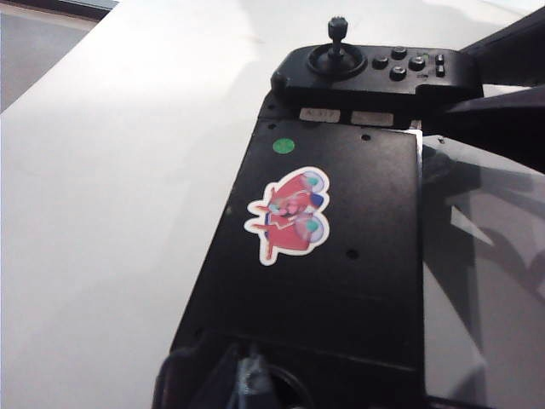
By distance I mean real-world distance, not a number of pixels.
The Euclidean distance from pixel (68, 247) to pixel (469, 321) measures 17.9 cm.
Pixel (469, 321) has a depth from the camera of 16.8 cm.
The camera is separated from pixel (501, 250) by 19.3 cm.
The direct distance between pixel (50, 31) and pixel (187, 262) works out to 167.7 cm.
Pixel (187, 262) is at a depth of 17.4 cm.
